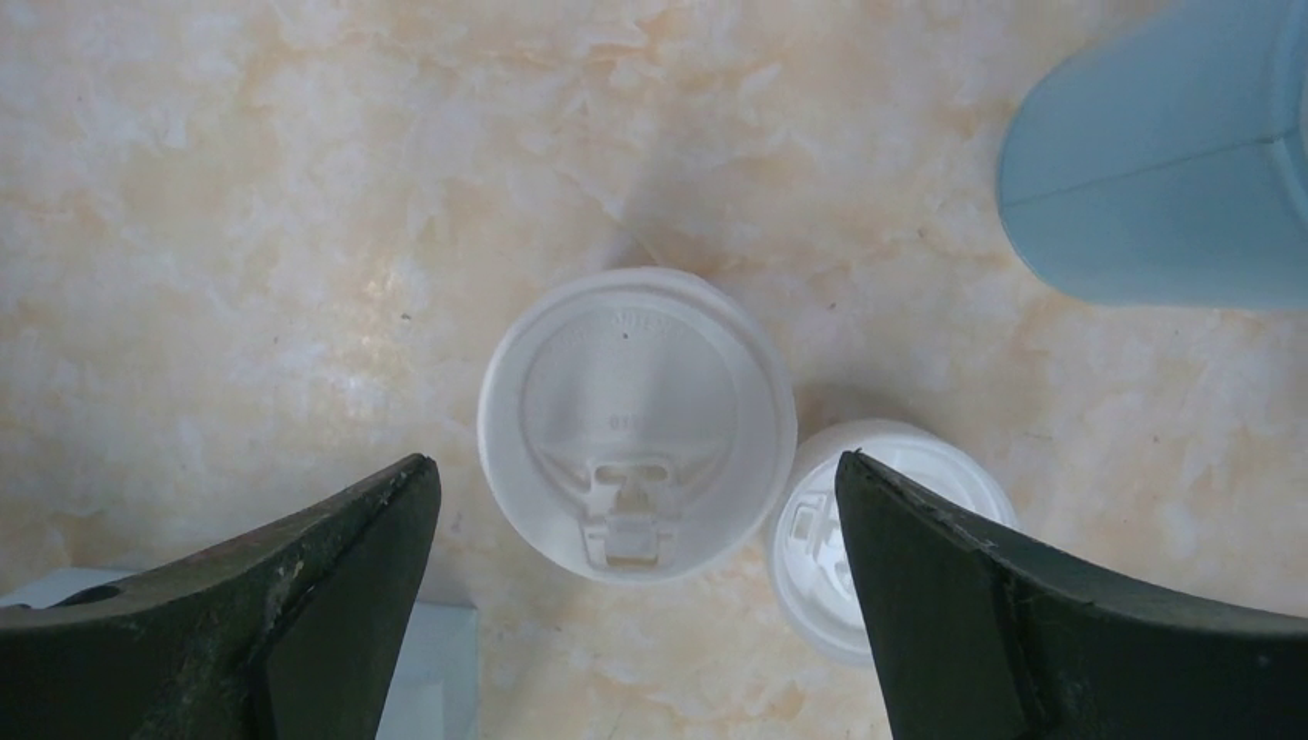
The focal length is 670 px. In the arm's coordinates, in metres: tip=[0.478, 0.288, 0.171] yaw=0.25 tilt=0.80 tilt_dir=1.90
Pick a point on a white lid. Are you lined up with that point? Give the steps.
White lid: at (637, 409)
Spot straight below the gripper: (646, 444)
Gap right in the image ≈ -0.003 m
Gap up in the image ≈ 0.009 m
Image right, in the arm's axes = (cos(yaw), sin(yaw)) = (cos(0.25), sin(0.25)) = (0.969, 0.247)
Image up, in the arm's axes = (-sin(yaw), cos(yaw)) = (-0.247, 0.969)
Move = gap right × image right + gap up × image up = -0.003 × (0.969, 0.247) + 0.009 × (-0.247, 0.969) = (-0.005, 0.008) m
New position = tip + move = (0.478, 0.288) + (-0.005, 0.008) = (0.473, 0.296) m
Distance to move = √((-0.005)² + 0.008²) = 0.009 m
Lined up (within 0.02 m)? 0.009 < 0.02, so yes
